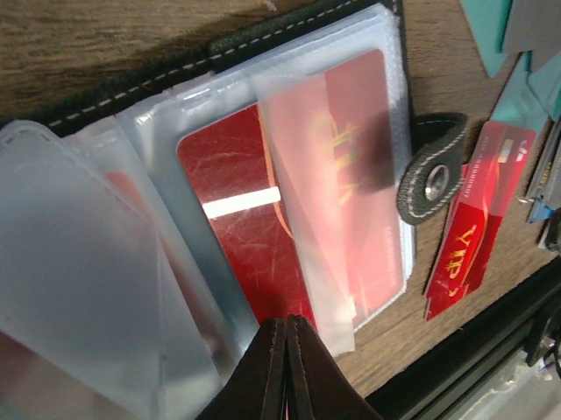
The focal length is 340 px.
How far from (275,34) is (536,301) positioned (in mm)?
337

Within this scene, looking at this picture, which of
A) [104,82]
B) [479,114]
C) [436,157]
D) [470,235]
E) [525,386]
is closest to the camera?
[104,82]

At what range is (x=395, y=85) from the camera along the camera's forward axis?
0.292 feet

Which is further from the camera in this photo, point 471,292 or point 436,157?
point 471,292

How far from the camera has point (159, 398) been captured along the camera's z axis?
0.077 m

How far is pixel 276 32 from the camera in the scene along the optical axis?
7.5 centimetres

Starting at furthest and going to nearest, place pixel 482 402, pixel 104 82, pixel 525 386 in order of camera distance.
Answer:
1. pixel 525 386
2. pixel 482 402
3. pixel 104 82

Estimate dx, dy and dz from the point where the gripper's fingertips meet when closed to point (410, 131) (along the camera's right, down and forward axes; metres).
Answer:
(0.037, -0.059, 0.005)

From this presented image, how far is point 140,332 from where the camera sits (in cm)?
7.0

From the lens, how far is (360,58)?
79 mm

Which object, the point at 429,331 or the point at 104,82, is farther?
the point at 429,331

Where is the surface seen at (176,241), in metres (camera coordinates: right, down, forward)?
(-0.022, 0.006, 0.070)

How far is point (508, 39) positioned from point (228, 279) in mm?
134

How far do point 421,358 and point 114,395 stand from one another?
0.675ft

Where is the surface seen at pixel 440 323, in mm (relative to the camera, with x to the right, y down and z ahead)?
(89, 63, 194)

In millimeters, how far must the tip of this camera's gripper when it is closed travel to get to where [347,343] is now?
33

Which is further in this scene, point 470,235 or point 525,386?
point 525,386

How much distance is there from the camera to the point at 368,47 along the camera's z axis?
7.9 cm

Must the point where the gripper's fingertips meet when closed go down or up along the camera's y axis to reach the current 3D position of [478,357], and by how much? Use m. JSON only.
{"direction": "down", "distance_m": 0.073}

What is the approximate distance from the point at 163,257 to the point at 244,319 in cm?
3.0

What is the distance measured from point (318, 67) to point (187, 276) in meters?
0.054

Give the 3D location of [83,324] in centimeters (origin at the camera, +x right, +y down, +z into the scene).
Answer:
(-3.7, 2.0, 6.2)

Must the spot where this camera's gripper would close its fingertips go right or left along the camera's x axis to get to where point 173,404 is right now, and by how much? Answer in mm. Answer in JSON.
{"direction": "left", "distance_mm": 27}

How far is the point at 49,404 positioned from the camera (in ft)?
0.224

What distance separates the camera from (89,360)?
0.214 feet

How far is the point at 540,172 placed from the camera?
0.629 ft

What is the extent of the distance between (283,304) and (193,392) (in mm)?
31
